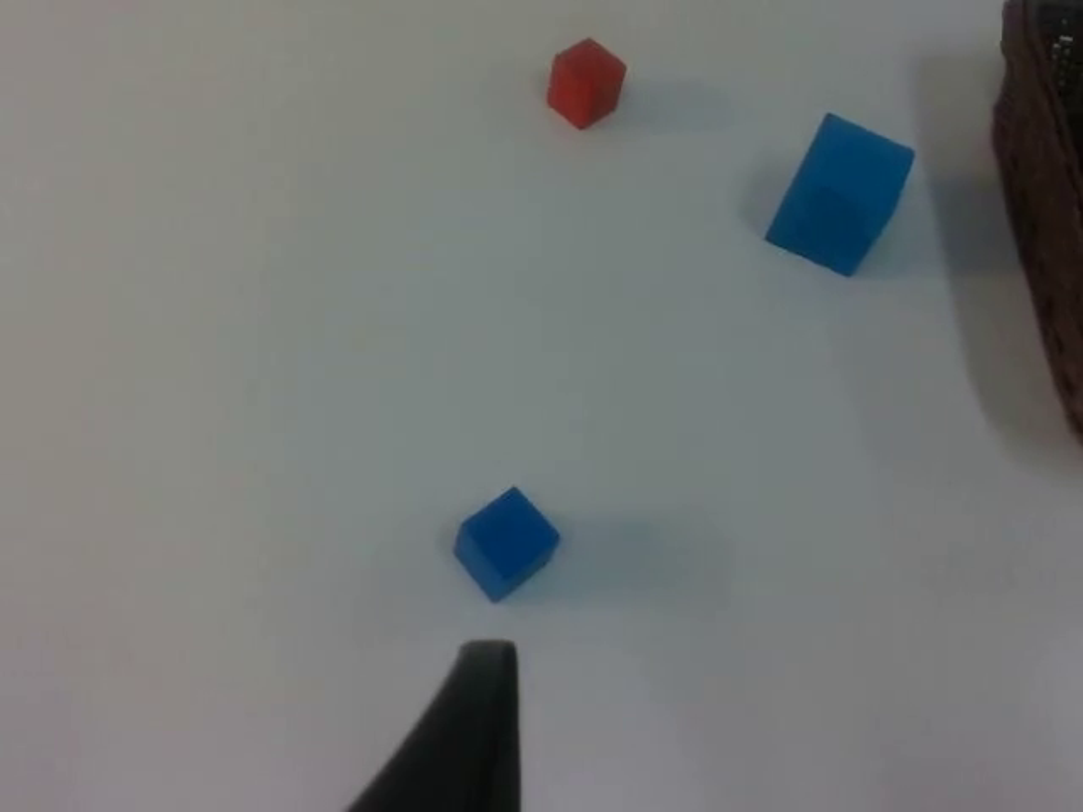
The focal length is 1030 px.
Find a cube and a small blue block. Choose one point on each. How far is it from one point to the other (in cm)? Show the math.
Cube: at (588, 75), depth ≈ 53.5 cm
Small blue block: at (840, 202), depth ≈ 49.9 cm
Offset in the image plane ≈ 14.0 cm
Depth offset = 53.5 − 49.9 = 3.6 cm
Straight-line distance = √(offset in the image plane² + depth offset²) = √(14.0² + 3.6²) = 14.5 cm
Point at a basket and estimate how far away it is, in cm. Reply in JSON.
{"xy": [1039, 105], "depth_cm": 52.7}
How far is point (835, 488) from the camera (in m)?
0.467
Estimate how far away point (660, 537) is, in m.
0.440
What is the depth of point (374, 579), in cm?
40.8
